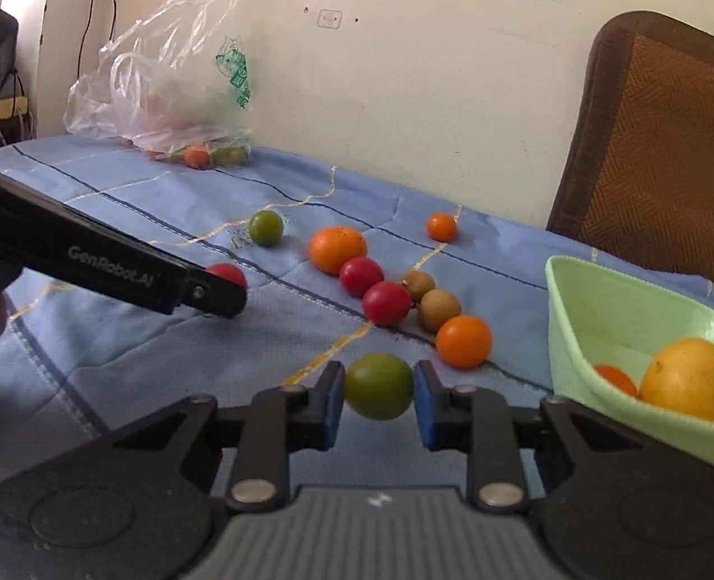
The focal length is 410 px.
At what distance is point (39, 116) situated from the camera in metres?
0.614

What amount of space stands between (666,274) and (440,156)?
292mm

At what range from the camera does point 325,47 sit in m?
0.469

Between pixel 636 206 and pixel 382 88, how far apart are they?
32.0cm

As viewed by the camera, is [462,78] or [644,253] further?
[462,78]

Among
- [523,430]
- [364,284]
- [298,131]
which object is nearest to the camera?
[523,430]

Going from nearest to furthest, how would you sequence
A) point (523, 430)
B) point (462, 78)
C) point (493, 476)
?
point (493, 476), point (523, 430), point (462, 78)

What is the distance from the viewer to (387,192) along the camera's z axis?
0.475 metres

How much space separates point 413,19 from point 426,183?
0.201 m

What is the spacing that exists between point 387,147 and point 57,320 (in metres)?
0.408

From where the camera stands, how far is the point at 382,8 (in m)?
0.418

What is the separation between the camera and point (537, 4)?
1.112 ft

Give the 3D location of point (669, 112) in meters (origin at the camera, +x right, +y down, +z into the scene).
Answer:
(0.308, -0.173, 0.301)

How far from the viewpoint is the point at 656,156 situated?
0.328m

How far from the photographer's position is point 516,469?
63 millimetres

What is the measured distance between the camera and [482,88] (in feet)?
1.340

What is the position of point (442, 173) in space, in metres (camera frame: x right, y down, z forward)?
(0.100, -0.136, 0.470)

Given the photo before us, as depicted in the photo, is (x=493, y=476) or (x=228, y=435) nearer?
(x=493, y=476)

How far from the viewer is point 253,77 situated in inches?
20.90

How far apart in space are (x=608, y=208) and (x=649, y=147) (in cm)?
8.1

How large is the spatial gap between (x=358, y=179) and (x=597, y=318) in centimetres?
31.9

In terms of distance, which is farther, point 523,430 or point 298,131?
point 298,131

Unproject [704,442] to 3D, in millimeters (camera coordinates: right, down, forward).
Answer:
(151, 70, 127)
